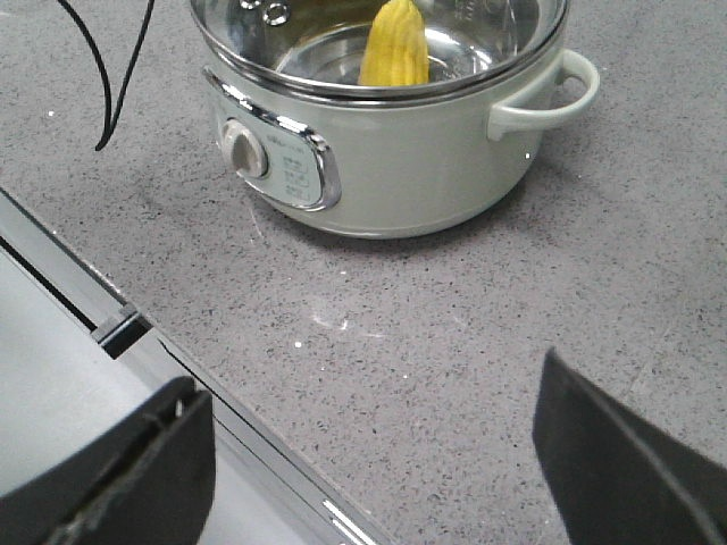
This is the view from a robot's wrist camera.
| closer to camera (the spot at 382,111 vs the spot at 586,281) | spot at 382,111 |
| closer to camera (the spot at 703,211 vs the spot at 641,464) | spot at 641,464 |
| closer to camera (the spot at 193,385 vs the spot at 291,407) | spot at 193,385 |
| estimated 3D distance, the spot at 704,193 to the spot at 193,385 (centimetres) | 44.1 |
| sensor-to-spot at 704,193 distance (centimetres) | 42.9 |
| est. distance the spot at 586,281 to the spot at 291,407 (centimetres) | 21.6 |
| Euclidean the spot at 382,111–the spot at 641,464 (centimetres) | 24.7 |
